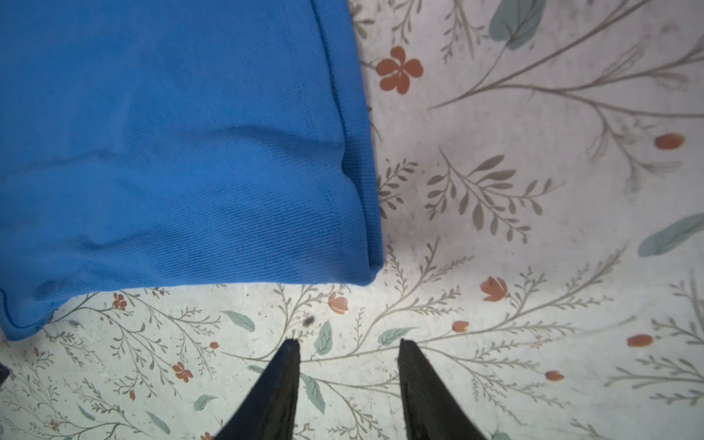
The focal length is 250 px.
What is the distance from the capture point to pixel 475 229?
0.115 m

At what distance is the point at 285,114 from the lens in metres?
0.123

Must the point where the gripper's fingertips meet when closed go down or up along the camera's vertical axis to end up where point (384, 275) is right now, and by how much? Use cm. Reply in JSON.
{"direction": "up", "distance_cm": 1.9}

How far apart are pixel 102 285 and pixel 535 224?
276 mm

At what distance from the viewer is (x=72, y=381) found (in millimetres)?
248

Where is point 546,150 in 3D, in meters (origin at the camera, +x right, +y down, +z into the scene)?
(0.080, -0.024, 0.101)

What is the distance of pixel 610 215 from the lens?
0.099 m

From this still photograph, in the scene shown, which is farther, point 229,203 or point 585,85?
point 229,203

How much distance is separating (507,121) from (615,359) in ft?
0.366

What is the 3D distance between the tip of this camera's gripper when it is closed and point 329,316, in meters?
0.055

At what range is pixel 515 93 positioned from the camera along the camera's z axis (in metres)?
0.099

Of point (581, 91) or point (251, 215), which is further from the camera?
point (251, 215)

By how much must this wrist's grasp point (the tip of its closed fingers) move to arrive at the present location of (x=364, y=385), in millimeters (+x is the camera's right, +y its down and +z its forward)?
(10, 48, 57)

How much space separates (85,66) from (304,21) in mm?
144

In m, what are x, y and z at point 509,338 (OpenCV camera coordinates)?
(0.079, 0.057, 0.121)

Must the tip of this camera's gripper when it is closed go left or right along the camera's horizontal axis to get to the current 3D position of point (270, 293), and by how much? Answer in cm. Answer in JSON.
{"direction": "left", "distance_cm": 5.0}

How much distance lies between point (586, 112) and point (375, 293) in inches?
4.62

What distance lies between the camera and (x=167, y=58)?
133 mm

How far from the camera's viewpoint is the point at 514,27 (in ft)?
0.312

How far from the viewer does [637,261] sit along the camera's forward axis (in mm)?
100

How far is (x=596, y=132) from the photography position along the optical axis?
95 millimetres

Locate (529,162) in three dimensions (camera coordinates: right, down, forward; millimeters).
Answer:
(75, -20, 103)

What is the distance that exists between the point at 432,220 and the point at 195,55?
0.146m

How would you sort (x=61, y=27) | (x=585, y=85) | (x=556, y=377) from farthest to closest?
(x=61, y=27)
(x=556, y=377)
(x=585, y=85)

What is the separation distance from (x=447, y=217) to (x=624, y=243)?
0.069 m

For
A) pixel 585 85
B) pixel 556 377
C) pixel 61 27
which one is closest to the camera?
pixel 585 85

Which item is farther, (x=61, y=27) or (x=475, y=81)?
(x=61, y=27)
